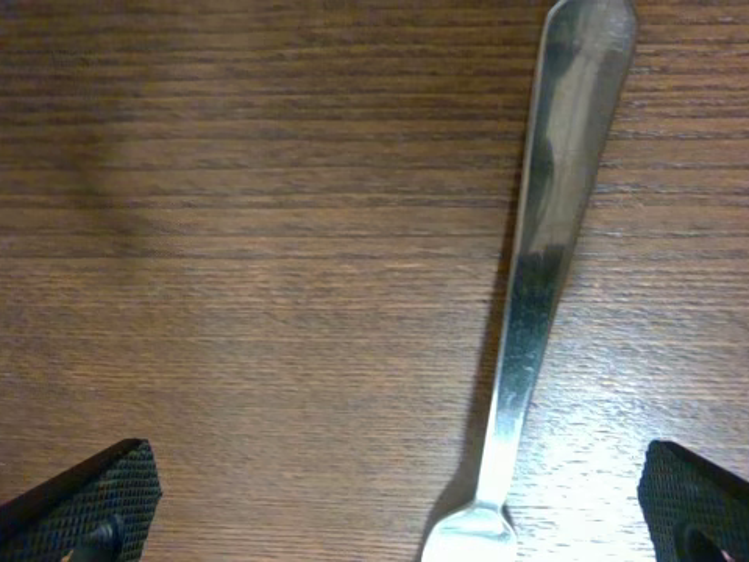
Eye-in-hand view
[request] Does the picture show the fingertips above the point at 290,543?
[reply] yes
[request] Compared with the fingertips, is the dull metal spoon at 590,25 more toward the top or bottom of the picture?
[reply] top
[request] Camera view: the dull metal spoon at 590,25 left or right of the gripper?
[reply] right
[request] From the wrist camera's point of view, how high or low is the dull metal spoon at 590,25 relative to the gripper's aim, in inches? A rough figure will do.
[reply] up 3
